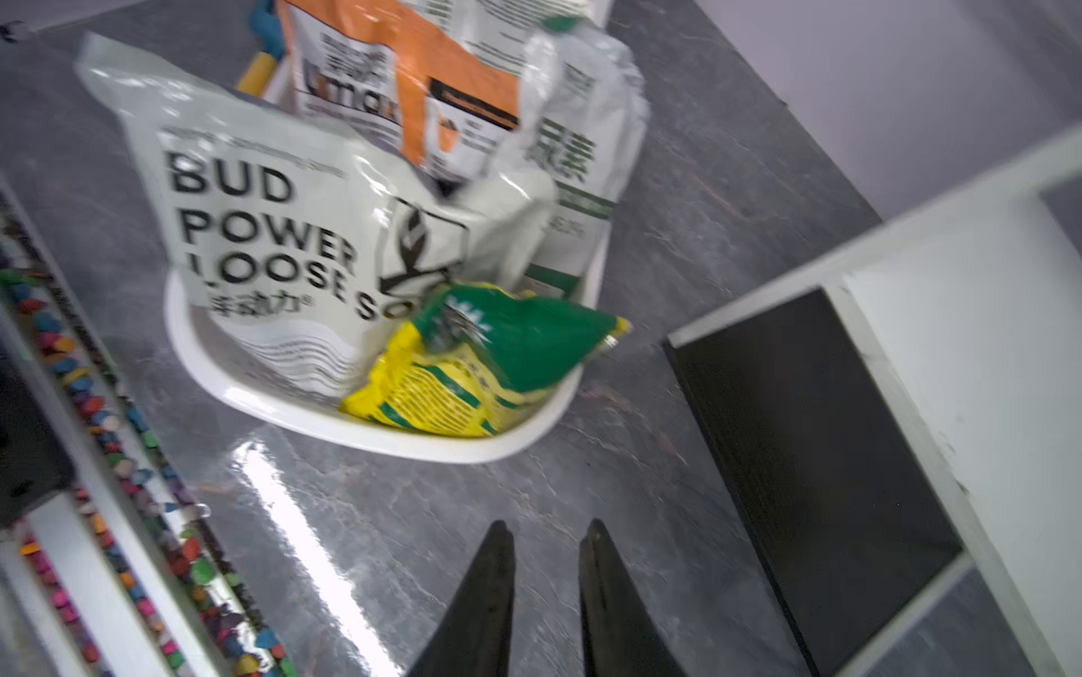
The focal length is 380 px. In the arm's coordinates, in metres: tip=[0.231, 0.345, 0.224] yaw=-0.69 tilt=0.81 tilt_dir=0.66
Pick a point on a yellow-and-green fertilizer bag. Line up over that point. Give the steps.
Yellow-and-green fertilizer bag: pixel (471, 365)
Where the gripper would land: (483, 489)
Gap right in the picture ≈ -0.019 m
Gap up in the picture ≈ 0.062 m
Picture right, in the arm's axes = (cos(yaw), sin(yaw)) = (cos(-0.69), sin(-0.69)) = (0.771, -0.637)
Picture up, in the arm's axes = (-sin(yaw), cos(yaw)) = (0.637, 0.771)
Move = gap right × picture right + gap up × picture up = -0.019 × (0.771, -0.637) + 0.062 × (0.637, 0.771) = (0.025, 0.060) m
New position = tip + move = (0.231, 0.345) + (0.025, 0.060) = (0.256, 0.405) m
Distance to move = √(0.025² + 0.060²) = 0.065 m
Lined up already (within 0.02 m)? 0.065 ≥ 0.02, so no
